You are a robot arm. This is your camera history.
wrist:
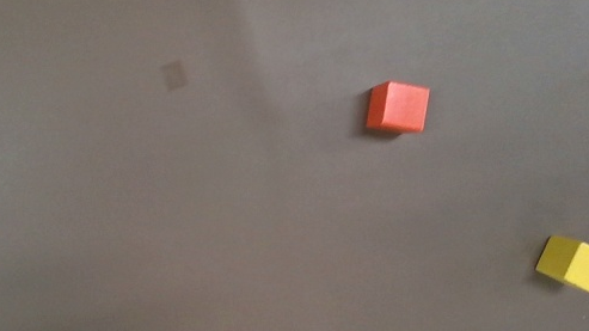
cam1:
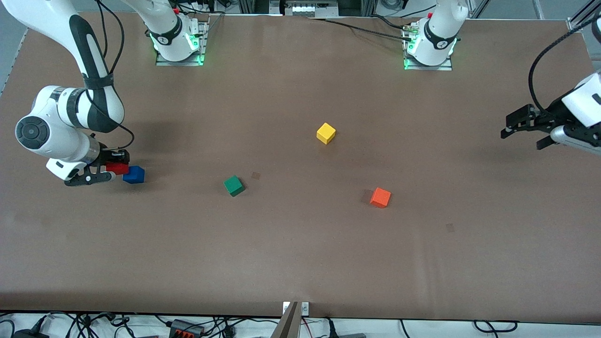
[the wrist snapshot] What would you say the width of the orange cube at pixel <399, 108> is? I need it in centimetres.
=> 6.6
